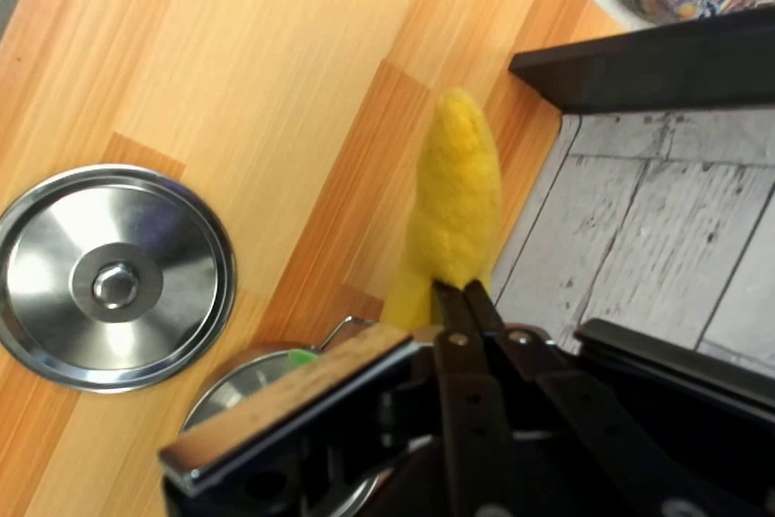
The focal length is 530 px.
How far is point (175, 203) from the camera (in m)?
0.243
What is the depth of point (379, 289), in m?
0.296
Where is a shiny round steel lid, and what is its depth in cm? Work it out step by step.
Position in the image: (108, 268)
Endpoints: (107, 164), (107, 390)
Apparent size = 390 - 164 = 226 px
Real size ≈ 10.5 cm
Depth = focal length · real size / apparent size = 530 · 10.5 / 226 = 24.6 cm
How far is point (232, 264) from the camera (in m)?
0.260
